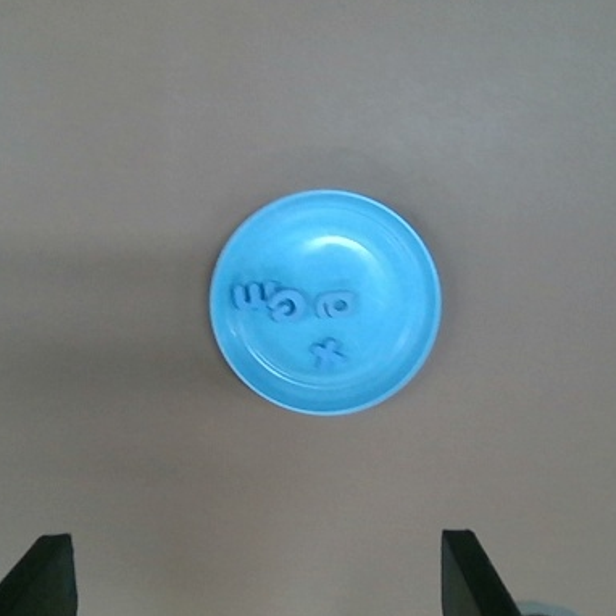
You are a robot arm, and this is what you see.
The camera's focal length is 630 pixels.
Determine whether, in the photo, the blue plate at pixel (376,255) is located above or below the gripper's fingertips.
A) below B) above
B) above
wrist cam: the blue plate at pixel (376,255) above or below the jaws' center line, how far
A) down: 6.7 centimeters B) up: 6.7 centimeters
B) up: 6.7 centimeters
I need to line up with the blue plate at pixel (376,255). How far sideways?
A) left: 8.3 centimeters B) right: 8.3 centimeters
B) right: 8.3 centimeters
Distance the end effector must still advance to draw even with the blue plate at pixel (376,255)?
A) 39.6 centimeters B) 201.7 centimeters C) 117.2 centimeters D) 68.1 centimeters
A) 39.6 centimeters
